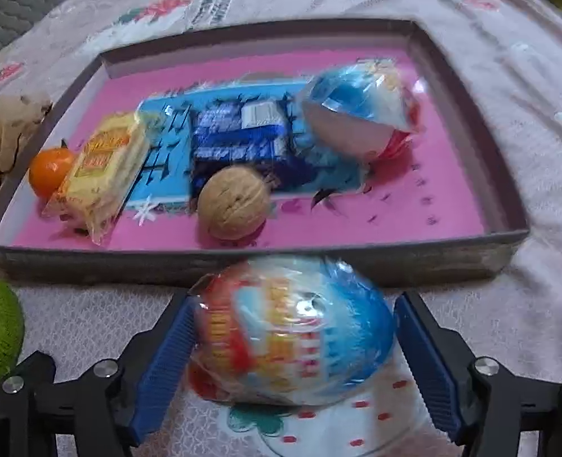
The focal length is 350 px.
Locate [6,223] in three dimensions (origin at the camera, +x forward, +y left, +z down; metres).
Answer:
(0.179, 0.185, 0.000)

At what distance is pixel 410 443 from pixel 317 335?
5.9cm

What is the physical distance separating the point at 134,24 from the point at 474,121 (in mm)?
431

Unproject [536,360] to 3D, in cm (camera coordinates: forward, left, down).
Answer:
(10.9, -10.6, 5.8)

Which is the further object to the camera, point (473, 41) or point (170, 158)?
point (473, 41)

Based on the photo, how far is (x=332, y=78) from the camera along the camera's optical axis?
0.487 feet

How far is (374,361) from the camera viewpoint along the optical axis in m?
0.10

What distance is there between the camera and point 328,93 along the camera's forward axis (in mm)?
147

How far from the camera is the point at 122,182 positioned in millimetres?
187

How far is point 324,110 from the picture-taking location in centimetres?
15.0

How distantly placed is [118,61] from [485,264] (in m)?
0.34

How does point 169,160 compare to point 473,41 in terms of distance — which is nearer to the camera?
point 169,160

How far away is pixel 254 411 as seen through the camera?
114 mm

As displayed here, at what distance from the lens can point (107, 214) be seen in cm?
17.9

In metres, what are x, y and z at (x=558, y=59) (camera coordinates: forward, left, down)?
(0.245, -0.294, -0.176)

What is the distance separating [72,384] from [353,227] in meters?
0.13

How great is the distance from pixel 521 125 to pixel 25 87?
531 mm

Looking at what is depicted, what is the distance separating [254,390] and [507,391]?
0.239 feet

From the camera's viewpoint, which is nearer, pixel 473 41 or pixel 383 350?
pixel 383 350

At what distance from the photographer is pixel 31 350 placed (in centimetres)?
13.8

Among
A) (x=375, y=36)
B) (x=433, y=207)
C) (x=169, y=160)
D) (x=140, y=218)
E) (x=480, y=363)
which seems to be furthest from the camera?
(x=375, y=36)

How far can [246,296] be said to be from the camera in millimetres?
101

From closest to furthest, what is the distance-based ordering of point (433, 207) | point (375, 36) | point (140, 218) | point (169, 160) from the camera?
point (433, 207), point (140, 218), point (169, 160), point (375, 36)
